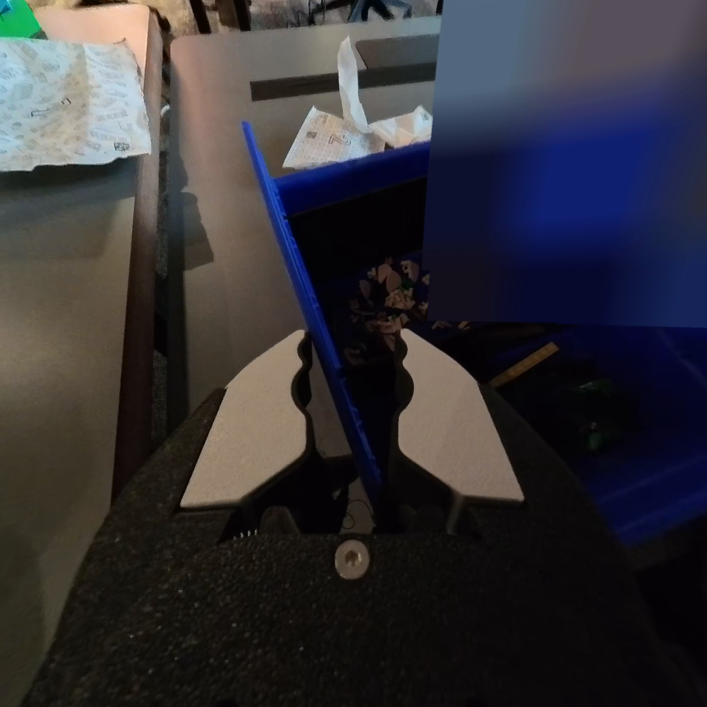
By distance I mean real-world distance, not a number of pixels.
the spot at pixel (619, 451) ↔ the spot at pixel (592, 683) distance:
0.204 m.
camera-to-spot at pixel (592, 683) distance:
0.038 m.
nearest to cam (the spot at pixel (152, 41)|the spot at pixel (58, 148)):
The spot at pixel (58, 148).
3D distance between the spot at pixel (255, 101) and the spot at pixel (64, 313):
0.357 m.
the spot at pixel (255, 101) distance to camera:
0.385 m.
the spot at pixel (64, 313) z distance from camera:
0.203 m.
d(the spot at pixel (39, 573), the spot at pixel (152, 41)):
0.582 m.
